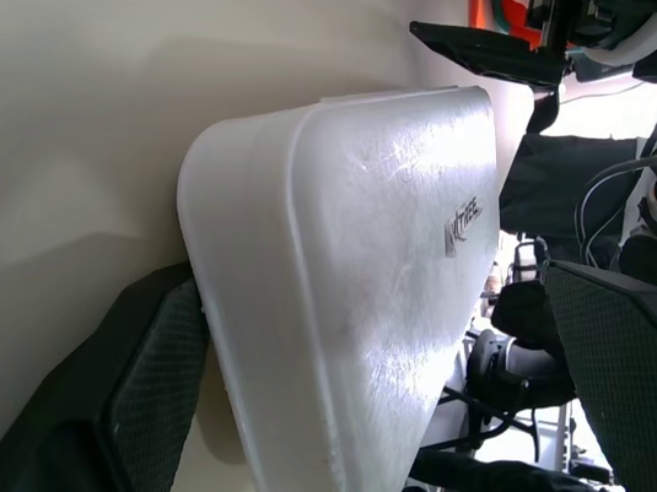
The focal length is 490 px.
the spot at (602, 4) compared to the spot at (281, 136), nearer ... The spot at (281, 136).
distance from camera to the spot at (273, 403) ... 0.088 meters.
nearer the camera, the spot at (348, 307) or the spot at (135, 398) ... The spot at (135, 398).
3D dist the spot at (322, 118) to the spot at (273, 403) ... 0.051 meters.
the spot at (322, 118) observed depth ... 0.081 meters.
distance from camera to the spot at (92, 263) ... 0.085 meters.
